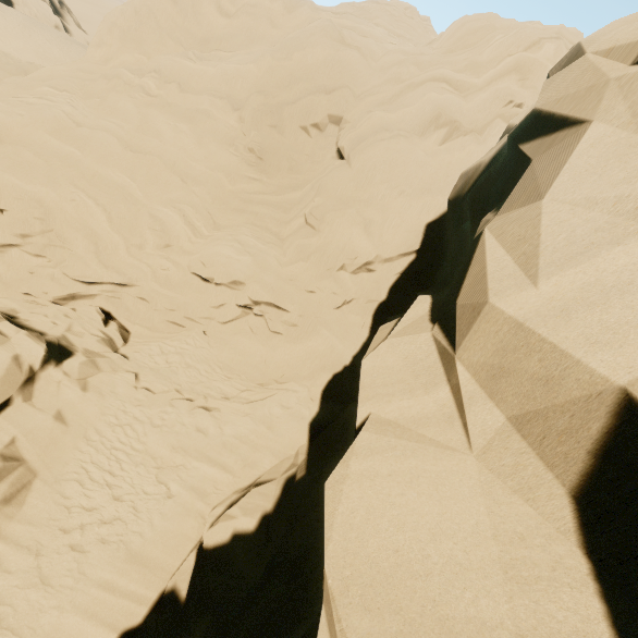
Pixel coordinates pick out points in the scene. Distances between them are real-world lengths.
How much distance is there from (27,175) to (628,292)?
17278mm

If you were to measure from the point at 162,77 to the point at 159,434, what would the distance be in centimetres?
1561

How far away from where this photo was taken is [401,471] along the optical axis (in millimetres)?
2745

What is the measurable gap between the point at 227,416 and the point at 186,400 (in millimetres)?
1481

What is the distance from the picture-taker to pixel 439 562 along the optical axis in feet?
6.91

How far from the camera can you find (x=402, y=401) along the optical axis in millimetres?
3486

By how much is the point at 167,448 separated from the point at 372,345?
876 cm

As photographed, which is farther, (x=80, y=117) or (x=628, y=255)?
(x=80, y=117)

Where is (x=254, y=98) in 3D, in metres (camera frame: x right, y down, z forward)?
(-2.86, -9.76, 15.43)

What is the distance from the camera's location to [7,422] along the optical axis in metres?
8.81

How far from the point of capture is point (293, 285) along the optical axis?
13784 mm

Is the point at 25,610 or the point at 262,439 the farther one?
the point at 262,439

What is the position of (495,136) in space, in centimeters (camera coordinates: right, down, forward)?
(617, -635, 1201)

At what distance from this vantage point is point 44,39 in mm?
53649

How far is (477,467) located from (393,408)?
98 centimetres

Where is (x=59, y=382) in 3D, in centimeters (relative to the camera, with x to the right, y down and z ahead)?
(-757, 186, 1030)

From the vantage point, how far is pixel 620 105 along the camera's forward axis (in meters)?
3.05

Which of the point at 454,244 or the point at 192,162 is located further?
the point at 192,162

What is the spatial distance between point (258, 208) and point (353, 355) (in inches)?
298

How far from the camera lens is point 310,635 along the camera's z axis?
112 inches

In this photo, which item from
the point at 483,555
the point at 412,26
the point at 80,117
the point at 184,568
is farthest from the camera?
the point at 412,26

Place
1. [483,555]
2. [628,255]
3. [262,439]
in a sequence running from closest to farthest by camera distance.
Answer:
[483,555] < [628,255] < [262,439]

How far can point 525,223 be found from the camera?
3101 mm
